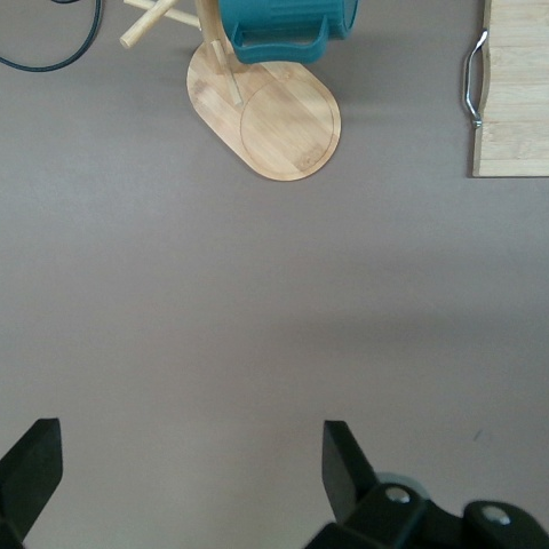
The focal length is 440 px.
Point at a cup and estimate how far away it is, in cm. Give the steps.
Pixel: (291, 24)
Edges: (225, 32), (349, 32)
Apparent size = 349 - 225 = 124 px
Actual size ≈ 10.0 cm
Depth = focal length * actual size / apparent size = 440 * 10.0 / 124 = 35.5 cm
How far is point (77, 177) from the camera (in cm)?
60.3
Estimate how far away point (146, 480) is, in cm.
65.9
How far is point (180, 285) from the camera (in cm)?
61.6
